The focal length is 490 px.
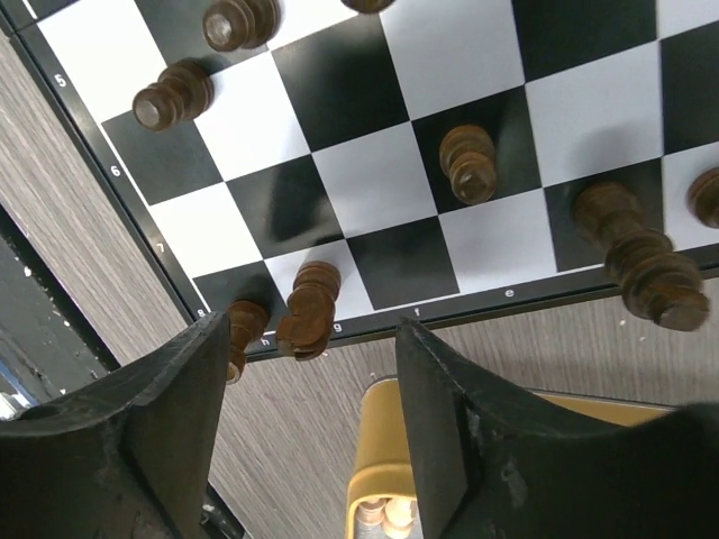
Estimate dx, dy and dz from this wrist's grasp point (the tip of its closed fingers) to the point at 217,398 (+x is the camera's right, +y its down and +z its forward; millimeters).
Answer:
(-24, 18, -17)

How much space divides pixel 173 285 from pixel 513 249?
4.94 inches

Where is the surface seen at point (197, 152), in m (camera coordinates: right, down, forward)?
(-0.053, -0.038, 0.154)

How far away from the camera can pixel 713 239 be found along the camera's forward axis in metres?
0.154

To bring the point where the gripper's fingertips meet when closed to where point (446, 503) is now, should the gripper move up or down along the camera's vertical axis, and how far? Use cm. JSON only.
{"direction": "down", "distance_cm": 2.7}

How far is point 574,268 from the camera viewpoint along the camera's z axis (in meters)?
0.164

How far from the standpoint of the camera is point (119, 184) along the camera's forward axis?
163mm

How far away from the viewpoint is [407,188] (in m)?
0.154

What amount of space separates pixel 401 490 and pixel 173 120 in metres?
0.145

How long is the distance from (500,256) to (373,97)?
0.217 feet

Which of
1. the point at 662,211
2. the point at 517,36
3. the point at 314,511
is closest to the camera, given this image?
the point at 517,36

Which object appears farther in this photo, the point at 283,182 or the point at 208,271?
the point at 208,271

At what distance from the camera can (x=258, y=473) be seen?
0.899 feet

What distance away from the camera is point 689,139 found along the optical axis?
13.9cm

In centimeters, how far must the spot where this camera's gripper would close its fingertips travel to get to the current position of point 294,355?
1.1

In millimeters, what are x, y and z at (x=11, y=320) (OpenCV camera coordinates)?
(-174, 26, 228)

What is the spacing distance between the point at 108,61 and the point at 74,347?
6.08 inches

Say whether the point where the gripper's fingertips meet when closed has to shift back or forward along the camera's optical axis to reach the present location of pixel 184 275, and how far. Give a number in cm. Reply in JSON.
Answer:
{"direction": "forward", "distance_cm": 3.3}

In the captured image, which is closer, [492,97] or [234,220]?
[492,97]

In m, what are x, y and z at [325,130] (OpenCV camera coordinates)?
(-0.011, -0.042, 0.146)

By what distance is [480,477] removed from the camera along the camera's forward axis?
74 millimetres

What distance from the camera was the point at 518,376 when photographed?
214 mm

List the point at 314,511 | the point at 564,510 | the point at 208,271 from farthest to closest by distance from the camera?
the point at 314,511 → the point at 208,271 → the point at 564,510

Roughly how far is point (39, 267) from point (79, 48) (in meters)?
0.115

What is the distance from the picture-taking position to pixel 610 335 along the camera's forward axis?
0.197 meters

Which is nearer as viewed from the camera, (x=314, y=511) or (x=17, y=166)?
(x=17, y=166)

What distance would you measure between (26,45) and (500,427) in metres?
0.169
